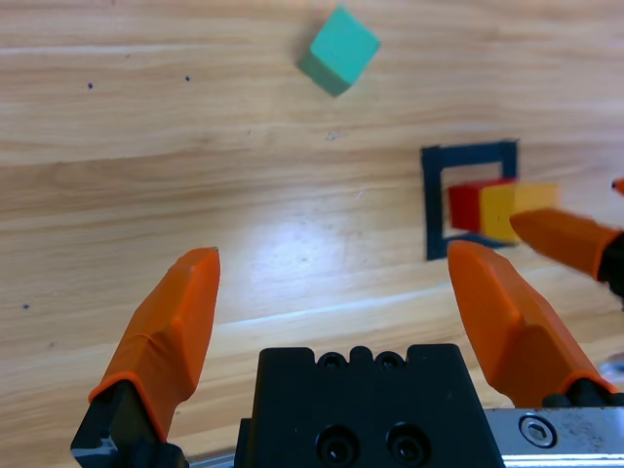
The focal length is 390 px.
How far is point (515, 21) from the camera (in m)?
0.342
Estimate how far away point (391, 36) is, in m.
0.317
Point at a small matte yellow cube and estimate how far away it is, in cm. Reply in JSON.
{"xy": [505, 200], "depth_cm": 28.2}
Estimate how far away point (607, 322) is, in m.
0.416
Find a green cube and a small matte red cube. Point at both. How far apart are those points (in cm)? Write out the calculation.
Green cube: at (345, 46), depth ≈ 26.9 cm
Small matte red cube: at (464, 194), depth ≈ 32.8 cm
Offset in the image plane ≈ 14.5 cm
Depth offset = 32.8 - 26.9 = 5.9 cm
Total distance = √(offset in the image plane² + depth offset²) = √(14.5² + 5.9²) = 15.7 cm
